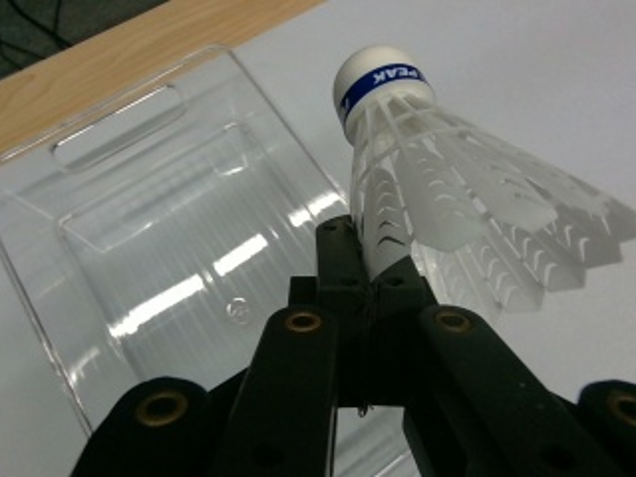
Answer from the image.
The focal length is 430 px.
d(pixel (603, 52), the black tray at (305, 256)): Black tray not found.
pixel (185, 241) to the tray at (72, 247) dist: 0.077 metres.
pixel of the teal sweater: Not in frame.
spatial distance pixel (317, 203) to pixel (281, 175): 0.033 metres.
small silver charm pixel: Small silver charm not found.
